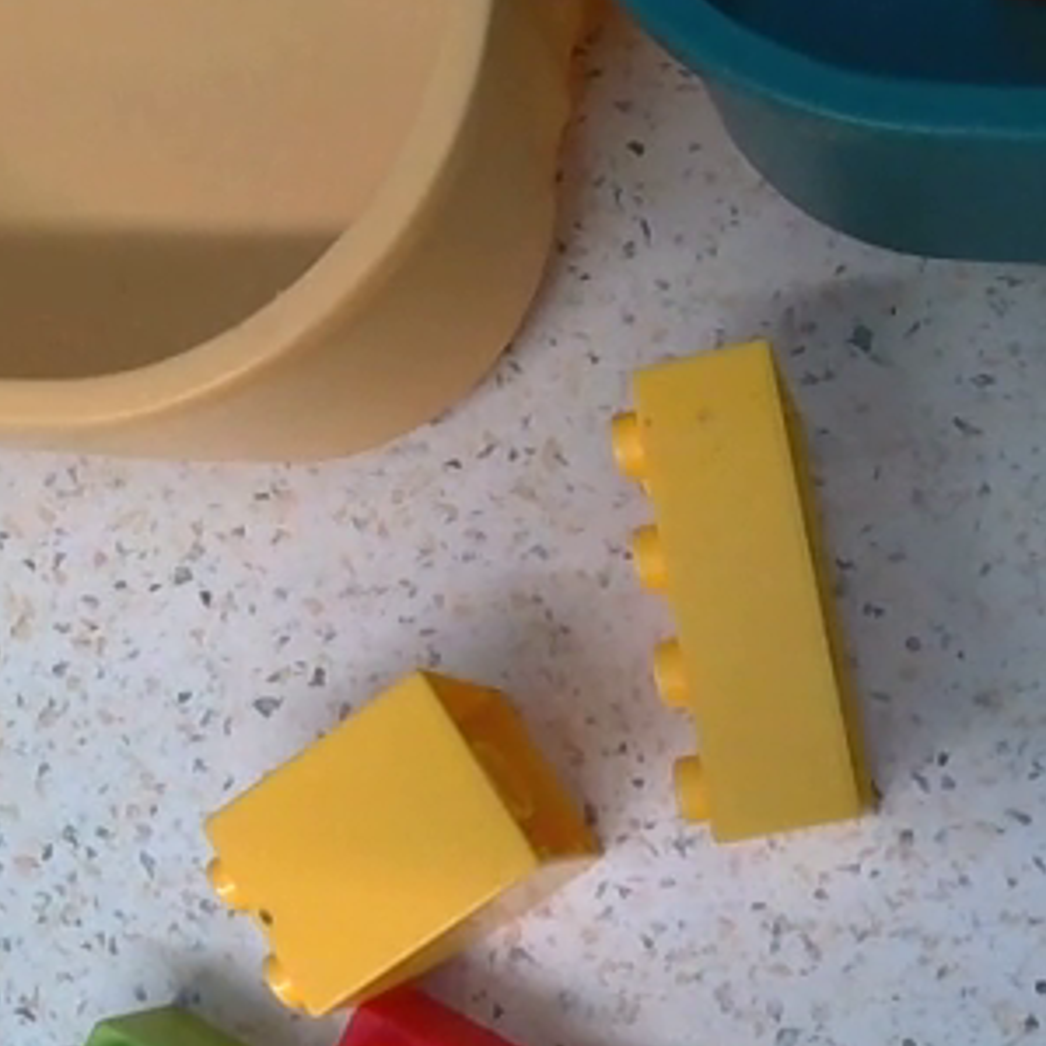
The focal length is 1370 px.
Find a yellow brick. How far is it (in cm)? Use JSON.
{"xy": [750, 662], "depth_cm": 17.6}
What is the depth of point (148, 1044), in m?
0.20
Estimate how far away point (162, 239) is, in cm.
22.6
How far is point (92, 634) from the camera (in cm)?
22.7
